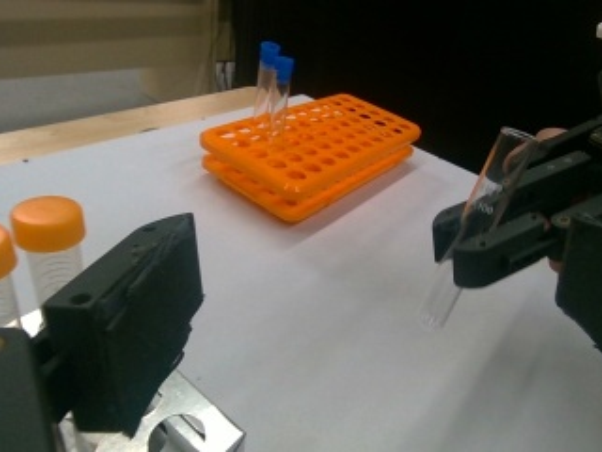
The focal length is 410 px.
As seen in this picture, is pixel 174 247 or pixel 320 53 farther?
pixel 320 53

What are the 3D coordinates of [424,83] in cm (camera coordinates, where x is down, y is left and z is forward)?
(-39.1, -34.0, 109.6)

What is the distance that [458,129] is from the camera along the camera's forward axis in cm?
105.4

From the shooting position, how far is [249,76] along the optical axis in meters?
1.52

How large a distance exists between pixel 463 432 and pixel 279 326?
132 mm

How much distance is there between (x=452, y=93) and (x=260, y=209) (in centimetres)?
85.0

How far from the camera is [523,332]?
0.30 m

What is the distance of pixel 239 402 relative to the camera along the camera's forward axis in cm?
23.5

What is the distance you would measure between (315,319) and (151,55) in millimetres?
1660

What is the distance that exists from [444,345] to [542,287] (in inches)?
5.23

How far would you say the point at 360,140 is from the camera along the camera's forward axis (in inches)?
16.91

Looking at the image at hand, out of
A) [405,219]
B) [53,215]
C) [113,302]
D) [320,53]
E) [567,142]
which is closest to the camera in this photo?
[113,302]

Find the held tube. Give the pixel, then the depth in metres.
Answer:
[478, 213], 0.161 metres

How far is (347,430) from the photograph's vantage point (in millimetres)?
228

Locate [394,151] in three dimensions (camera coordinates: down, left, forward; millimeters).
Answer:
(-85, -107, 457)

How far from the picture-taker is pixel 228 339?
0.27 m

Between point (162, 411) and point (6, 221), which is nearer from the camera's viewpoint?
point (162, 411)

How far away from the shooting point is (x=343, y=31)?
1244 millimetres
